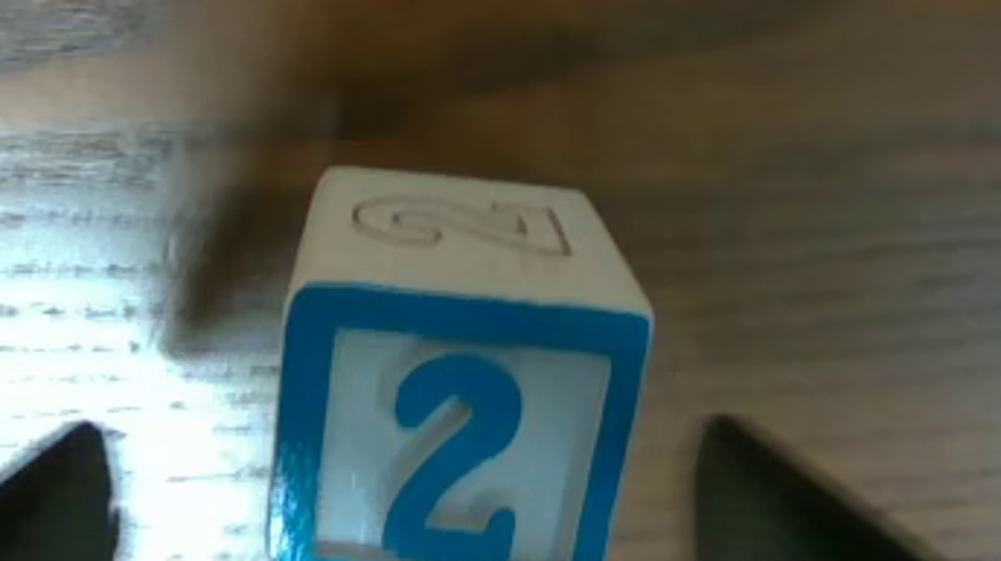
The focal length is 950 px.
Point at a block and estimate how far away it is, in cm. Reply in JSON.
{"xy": [467, 341], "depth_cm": 7.5}
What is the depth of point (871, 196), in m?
0.10
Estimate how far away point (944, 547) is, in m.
0.12
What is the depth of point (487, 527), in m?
0.08
